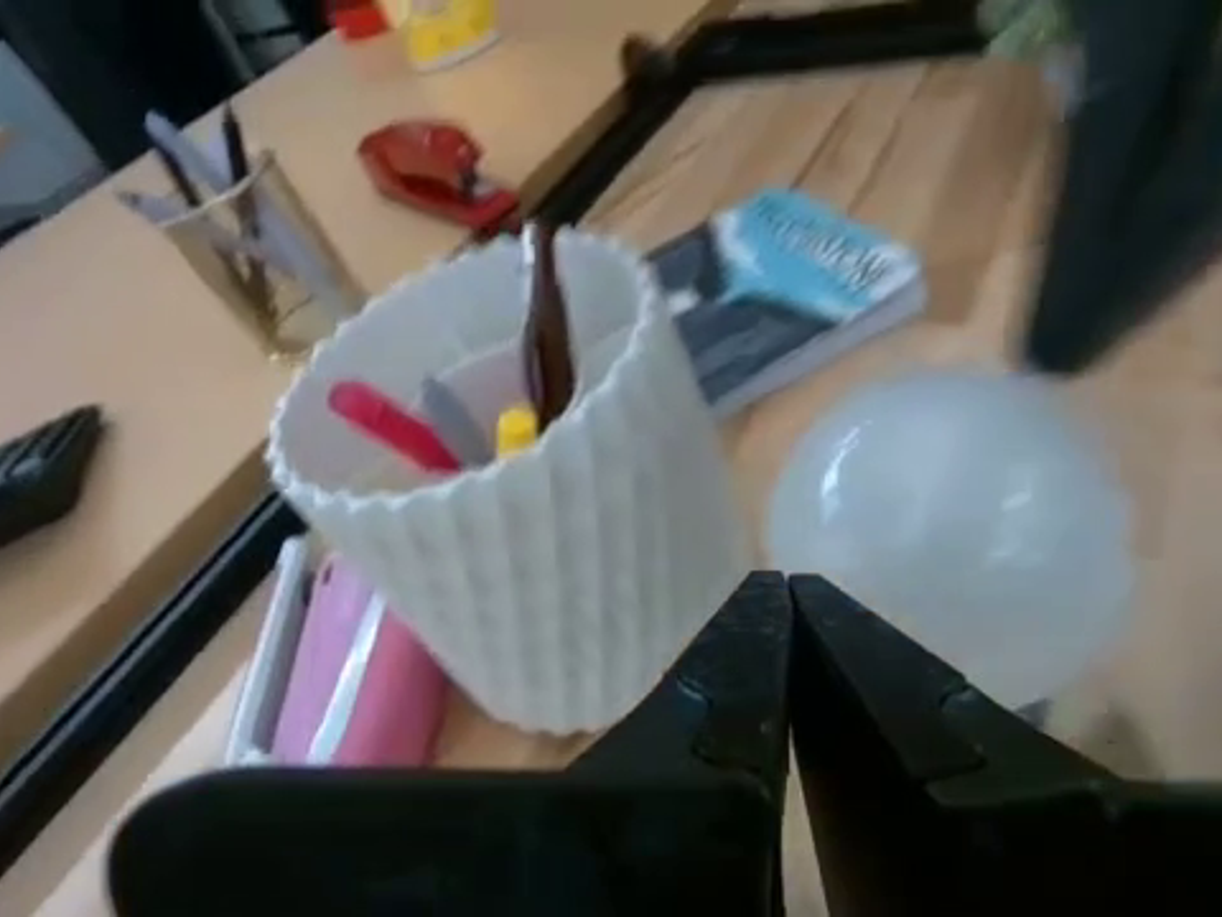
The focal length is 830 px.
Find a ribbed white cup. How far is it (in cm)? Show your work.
Position in the image: (556, 561)
Edge pixels: (392, 605), (677, 339)
Apparent size = sqrt((677 - 392)^2 + (605 - 339)^2) = 390 px
Real size ≈ 10.5 cm
Depth = focal length * real size / apparent size = 830 * 10.5 / 390 = 22.3 cm
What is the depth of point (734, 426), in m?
0.36
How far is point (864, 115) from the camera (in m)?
0.52
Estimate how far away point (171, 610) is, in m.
0.36
